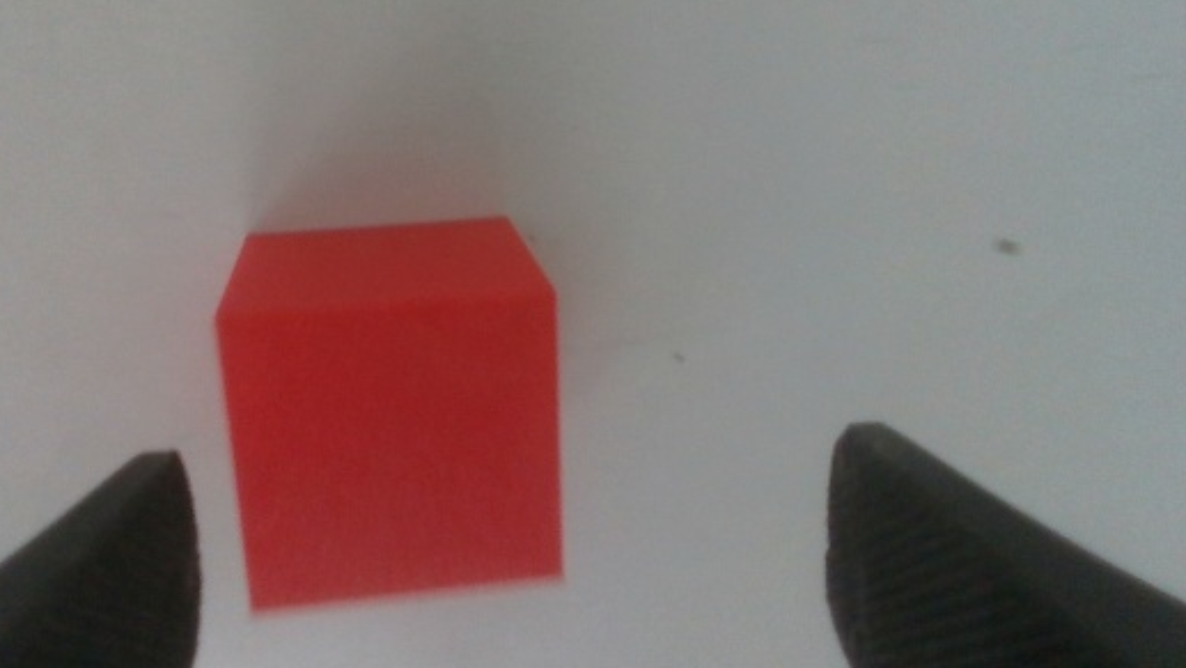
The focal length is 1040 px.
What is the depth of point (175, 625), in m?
0.109
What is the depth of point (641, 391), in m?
0.207
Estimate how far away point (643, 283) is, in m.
0.201
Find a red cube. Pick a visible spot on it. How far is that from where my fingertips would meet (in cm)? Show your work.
Where the fingertips would meet: pixel (532, 509), depth ~ 11.9 cm
Red cube: pixel (388, 320), depth ~ 13.8 cm
Ahead = object depth - fingertip depth = 13.8 - 11.9 = 1.9 cm
Right of the fingertips ~ -1.9 cm
Down from the fingertips ~ -2.1 cm
Straight-line distance = sqrt(ahead**2 + right**2 + down**2) = sqrt(1.9**2 + (-1.9)**2 + (-2.1)**2) = 3.4 cm
